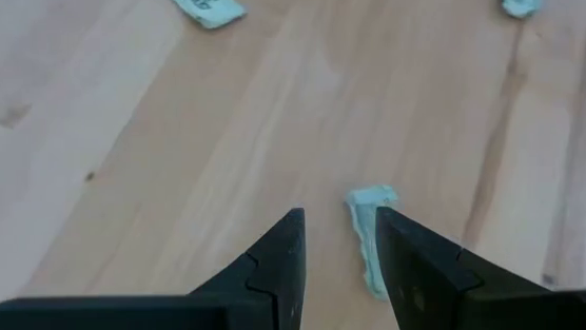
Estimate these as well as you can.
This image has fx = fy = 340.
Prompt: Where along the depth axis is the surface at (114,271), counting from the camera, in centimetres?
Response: Around 16.1 cm.

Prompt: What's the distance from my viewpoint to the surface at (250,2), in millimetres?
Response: Looks like 202 mm.

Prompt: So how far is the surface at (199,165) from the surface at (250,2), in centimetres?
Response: About 10.3 cm.

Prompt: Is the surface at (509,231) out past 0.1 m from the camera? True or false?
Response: True

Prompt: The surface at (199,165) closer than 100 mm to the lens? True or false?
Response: False

